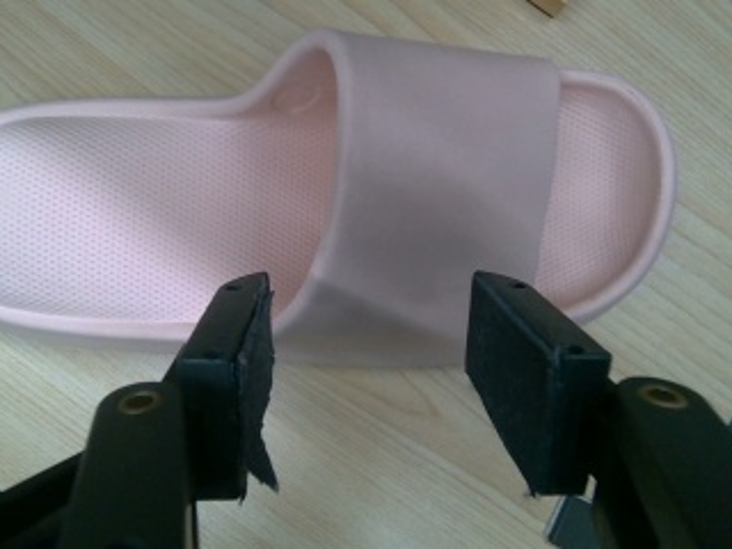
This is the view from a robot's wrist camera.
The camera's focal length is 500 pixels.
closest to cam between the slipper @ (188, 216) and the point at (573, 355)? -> The point at (573, 355)
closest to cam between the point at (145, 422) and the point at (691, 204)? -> The point at (145, 422)
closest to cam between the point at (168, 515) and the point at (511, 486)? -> The point at (168, 515)
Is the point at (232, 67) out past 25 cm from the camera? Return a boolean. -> False
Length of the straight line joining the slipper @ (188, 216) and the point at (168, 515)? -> Roughly 13 cm
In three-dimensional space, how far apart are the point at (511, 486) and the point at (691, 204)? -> Roughly 14 cm
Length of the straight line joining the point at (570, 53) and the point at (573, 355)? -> Roughly 18 cm
